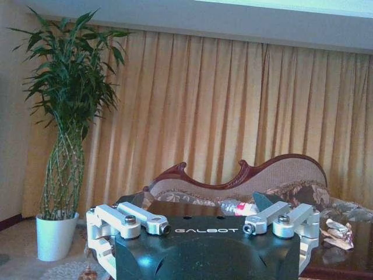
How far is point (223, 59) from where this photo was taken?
2.697 metres

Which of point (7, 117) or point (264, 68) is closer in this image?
point (7, 117)

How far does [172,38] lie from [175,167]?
1.565m

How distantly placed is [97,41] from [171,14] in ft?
3.020

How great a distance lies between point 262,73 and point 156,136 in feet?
4.769

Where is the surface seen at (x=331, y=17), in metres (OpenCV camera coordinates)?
(1.226, -1.072, 1.938)

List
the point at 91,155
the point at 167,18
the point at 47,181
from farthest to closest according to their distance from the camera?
the point at 91,155
the point at 167,18
the point at 47,181

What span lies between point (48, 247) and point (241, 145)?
211.8 cm

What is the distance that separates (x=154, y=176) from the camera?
103.88 inches

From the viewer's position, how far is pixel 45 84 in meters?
1.889

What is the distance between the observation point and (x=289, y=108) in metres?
2.723

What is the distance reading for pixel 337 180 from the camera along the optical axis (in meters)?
2.710

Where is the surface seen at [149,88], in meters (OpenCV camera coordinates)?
(-0.443, -0.633, 2.684)

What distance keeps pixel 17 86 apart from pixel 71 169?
3.797 ft

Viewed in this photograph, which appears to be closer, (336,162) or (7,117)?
(7,117)

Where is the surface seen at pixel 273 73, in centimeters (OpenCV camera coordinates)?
(101.9, -82.4, 271.8)

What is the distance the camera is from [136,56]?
2689 millimetres

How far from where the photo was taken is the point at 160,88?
268.5cm

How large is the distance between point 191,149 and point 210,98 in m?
0.631

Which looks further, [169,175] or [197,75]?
[197,75]

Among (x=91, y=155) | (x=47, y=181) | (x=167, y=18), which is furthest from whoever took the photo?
(x=91, y=155)

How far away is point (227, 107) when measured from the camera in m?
2.689

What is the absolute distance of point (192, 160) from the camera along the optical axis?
267.8cm
